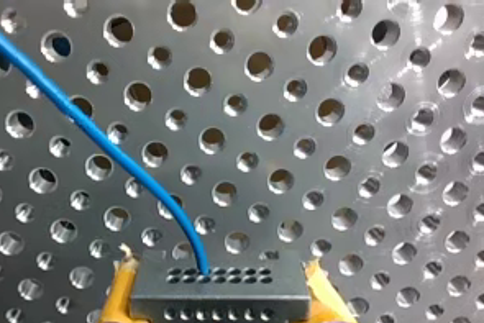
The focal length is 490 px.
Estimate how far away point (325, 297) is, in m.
0.118
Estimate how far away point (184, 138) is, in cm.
16.7
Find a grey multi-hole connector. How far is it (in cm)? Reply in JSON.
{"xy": [251, 297], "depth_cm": 11.0}
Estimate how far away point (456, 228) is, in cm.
18.5
